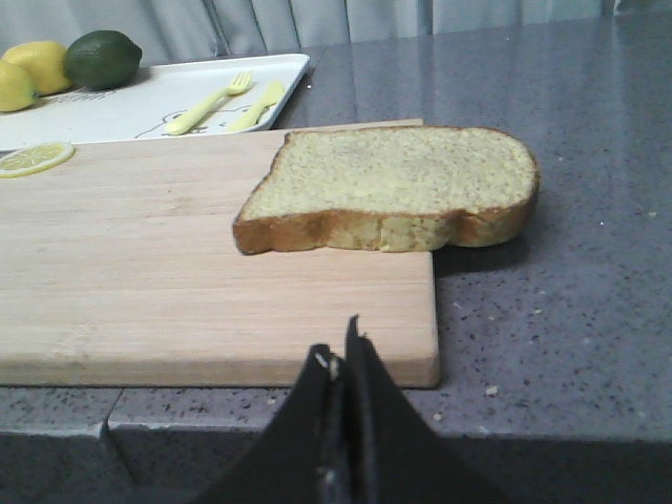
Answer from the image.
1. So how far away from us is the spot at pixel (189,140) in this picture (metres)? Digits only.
0.39
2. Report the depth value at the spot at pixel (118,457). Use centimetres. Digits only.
19
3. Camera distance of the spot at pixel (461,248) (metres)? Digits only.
0.26
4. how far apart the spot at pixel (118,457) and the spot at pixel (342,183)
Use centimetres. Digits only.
16
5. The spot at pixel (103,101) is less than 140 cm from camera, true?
yes
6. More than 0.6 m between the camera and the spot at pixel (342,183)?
no
